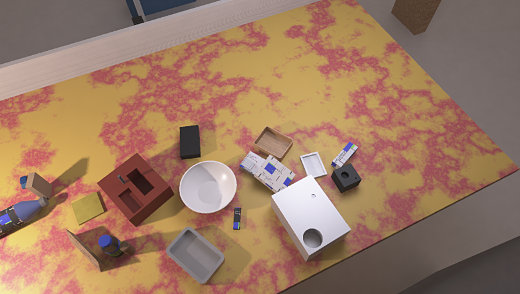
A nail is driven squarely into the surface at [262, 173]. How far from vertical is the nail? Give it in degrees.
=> ~19 degrees
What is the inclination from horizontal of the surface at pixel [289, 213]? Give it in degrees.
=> ~0 degrees
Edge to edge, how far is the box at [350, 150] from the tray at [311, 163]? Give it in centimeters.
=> ~3 cm
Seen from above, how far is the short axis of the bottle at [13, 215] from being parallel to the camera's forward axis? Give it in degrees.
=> ~33 degrees
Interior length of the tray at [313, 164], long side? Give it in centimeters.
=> ~7 cm
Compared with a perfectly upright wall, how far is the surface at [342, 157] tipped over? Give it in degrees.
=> ~90 degrees
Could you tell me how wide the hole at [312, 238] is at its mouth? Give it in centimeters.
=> ~5 cm
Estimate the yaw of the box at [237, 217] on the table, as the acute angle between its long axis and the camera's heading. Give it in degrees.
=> ~2 degrees
